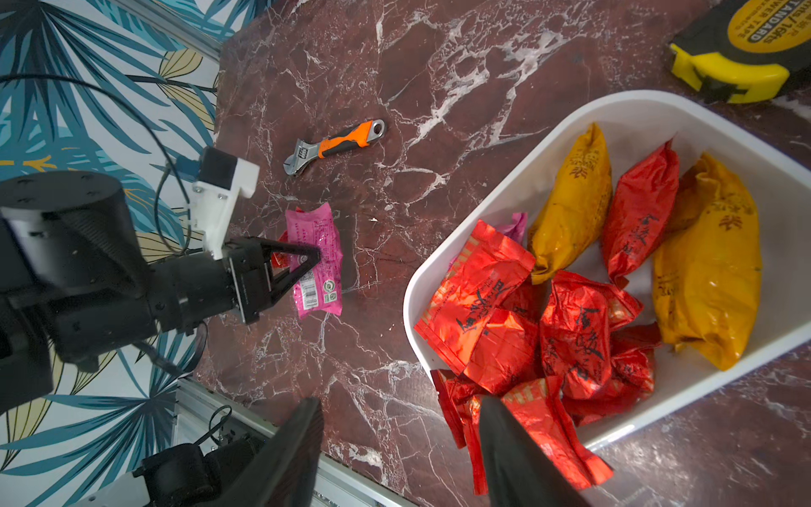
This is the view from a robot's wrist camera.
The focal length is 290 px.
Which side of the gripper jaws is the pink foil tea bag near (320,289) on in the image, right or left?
left

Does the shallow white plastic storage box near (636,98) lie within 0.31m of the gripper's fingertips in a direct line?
yes

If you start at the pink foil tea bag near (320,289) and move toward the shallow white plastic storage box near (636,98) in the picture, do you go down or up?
up

